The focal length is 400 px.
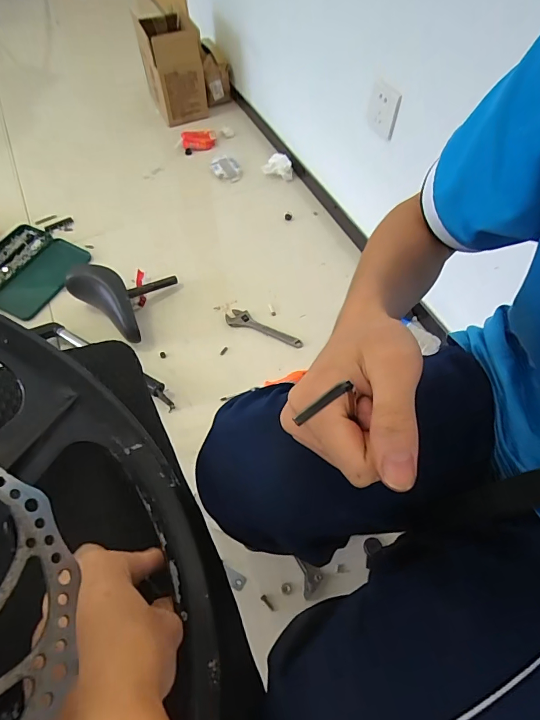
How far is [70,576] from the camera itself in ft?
0.617

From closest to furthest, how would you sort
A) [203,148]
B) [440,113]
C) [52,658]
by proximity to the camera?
1. [52,658]
2. [440,113]
3. [203,148]

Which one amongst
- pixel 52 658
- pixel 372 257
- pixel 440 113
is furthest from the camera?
pixel 440 113

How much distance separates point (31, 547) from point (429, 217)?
0.360 m

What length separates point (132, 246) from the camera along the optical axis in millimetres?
1143

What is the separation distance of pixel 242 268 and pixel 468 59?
0.619m

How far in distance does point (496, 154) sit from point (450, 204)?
4.6 centimetres

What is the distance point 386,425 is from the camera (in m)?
0.174

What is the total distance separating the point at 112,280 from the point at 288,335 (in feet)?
1.374

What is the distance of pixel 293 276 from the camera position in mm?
1038

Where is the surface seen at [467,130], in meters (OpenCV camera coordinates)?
(0.147, -0.171, 0.301)

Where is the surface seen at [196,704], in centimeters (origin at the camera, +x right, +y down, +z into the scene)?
(-4.6, 21.3, 24.3)

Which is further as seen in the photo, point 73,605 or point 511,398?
point 511,398

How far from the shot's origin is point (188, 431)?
0.826m

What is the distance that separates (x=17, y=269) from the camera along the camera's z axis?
1.049 m

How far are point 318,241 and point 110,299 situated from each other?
563 mm

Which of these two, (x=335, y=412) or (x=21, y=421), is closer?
(x=335, y=412)

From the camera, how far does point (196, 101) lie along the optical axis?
1.355 meters

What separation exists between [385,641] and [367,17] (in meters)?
0.806

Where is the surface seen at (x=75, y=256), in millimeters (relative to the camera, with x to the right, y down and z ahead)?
(-524, -278, 1082)

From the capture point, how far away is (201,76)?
1294 mm

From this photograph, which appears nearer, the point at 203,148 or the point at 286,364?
the point at 286,364

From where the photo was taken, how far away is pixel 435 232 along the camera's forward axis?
1.136 feet
